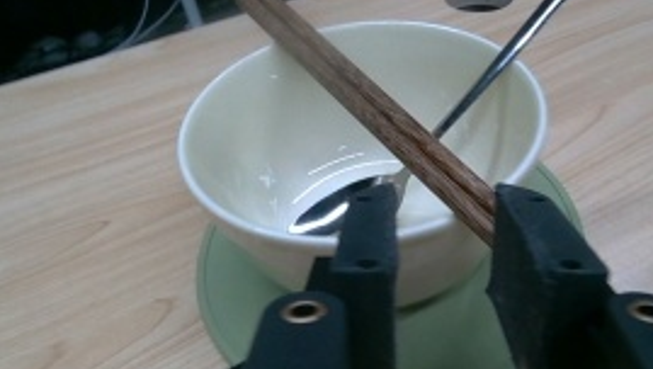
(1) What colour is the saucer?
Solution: The saucer is green.
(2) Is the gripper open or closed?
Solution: It is open.
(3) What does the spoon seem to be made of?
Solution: Shiny metal.
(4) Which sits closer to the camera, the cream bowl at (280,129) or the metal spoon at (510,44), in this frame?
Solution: the metal spoon
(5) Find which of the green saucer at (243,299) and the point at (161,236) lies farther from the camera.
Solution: the point at (161,236)
